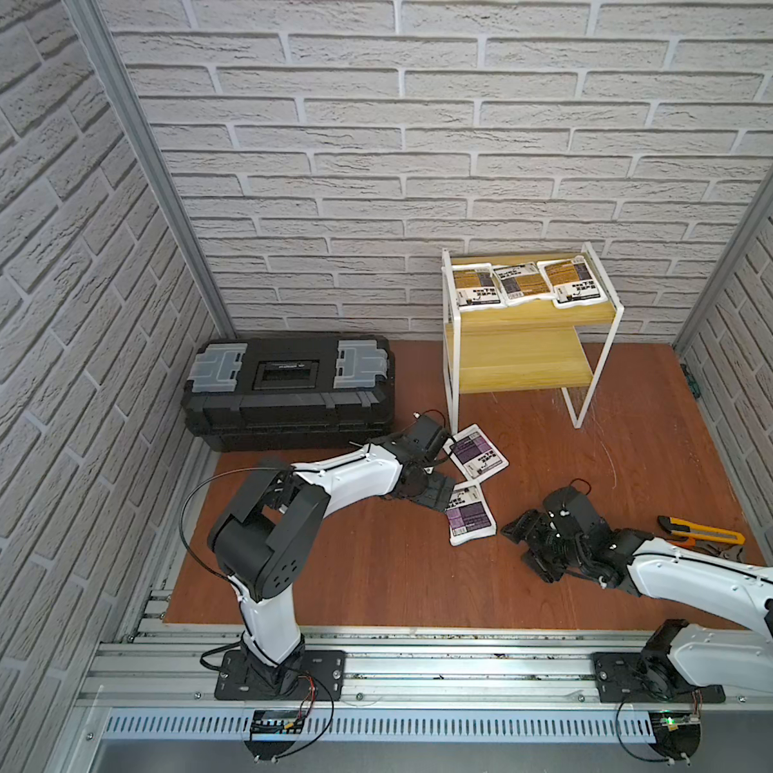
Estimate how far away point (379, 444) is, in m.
0.695
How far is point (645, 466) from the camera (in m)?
1.017
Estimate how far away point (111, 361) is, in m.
0.791
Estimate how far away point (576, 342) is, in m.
1.019
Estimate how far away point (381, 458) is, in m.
0.655
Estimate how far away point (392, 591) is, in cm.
84.8
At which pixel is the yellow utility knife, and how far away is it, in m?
(672, 525), 0.907 m
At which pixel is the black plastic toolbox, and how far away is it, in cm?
(241, 392), 90.4 cm
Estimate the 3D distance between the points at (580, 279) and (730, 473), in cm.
60.1
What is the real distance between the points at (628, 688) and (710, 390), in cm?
72.0
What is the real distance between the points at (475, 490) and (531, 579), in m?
0.197
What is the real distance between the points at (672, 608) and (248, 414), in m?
0.866
